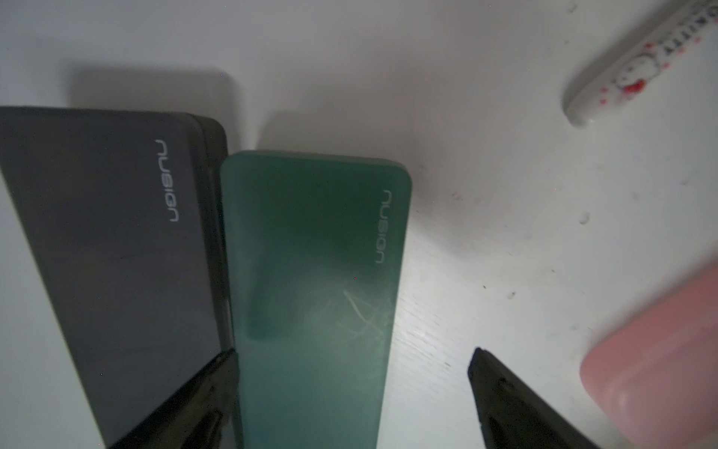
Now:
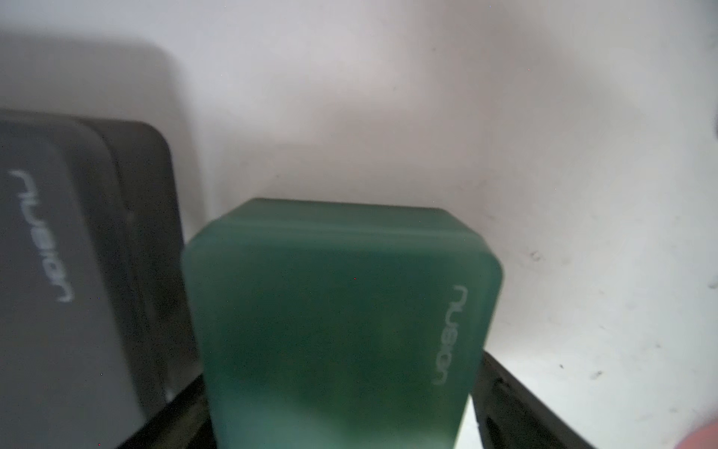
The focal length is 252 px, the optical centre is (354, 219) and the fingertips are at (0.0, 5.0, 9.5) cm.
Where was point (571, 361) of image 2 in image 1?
[491, 282]
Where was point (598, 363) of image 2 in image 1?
[511, 284]
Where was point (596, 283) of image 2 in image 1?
[500, 218]
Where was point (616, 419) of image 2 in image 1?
[532, 335]
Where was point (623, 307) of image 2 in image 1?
[522, 238]
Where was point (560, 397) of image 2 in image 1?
[488, 314]
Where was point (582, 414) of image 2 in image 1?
[505, 330]
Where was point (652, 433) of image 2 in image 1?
[561, 349]
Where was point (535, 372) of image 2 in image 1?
[465, 292]
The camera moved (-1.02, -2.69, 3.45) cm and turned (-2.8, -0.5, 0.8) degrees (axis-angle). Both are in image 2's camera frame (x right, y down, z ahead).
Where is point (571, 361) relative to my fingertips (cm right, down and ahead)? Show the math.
Match in image 1: (491, 282)
Lens distortion: small
With the camera's turn undone = (491, 282) rotated by (2.8, 0.5, -0.8) degrees = (493, 267)
Disparity in y = 267 - 361 = -94 px
Pixels from centre = 267 - 219 = 48 px
Depth = (focal length · move down - pixels from centre · move ahead) / disparity = (252 · (-2.69) - 48 · 3.45) / (-94) = (-677.88 - 165.6) / (-94) = -843.48 / (-94) = 9.0 cm
Right of the camera ≈ 7.7 cm
Down from the camera ≈ 4.7 cm
Offset = (right, down, depth) - fingertips = (7.7, 4.7, 9.0) - (0.0, 5.0, 9.5) = (7.7, -0.3, -0.5) cm
If I closed now, would that point be between the fingertips? no
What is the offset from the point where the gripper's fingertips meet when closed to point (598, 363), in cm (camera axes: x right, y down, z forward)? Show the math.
Match in image 1: (511, 284)
Lens distortion: small
With the camera's turn undone = (511, 284) rotated by (2.8, 0.5, -0.8) degrees = (513, 269)
Disparity in y = 269 - 363 = -94 px
Pixels from centre = 269 - 219 = 50 px
Depth = (focal length · move down - pixels from centre · move ahead) / disparity = (252 · (-2.69) - 50 · 3.45) / (-94) = (-677.88 - 172.5) / (-94) = -850.38 / (-94) = 9.0 cm
Right of the camera ≈ 8.8 cm
Down from the camera ≈ 4.8 cm
Offset = (right, down, depth) - fingertips = (8.8, 4.8, 9.0) - (0.0, 5.0, 9.5) = (8.8, -0.2, -0.5) cm
If I closed now, would that point be between the fingertips? no
